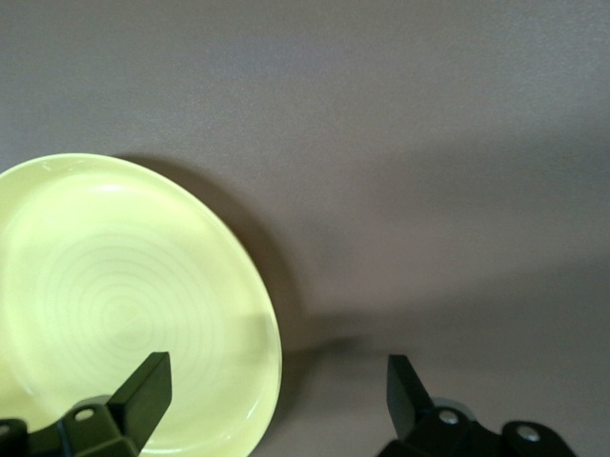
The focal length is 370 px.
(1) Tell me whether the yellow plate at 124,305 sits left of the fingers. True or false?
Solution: true
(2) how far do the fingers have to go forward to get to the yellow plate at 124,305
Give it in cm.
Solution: 3.4 cm from the fingertips.
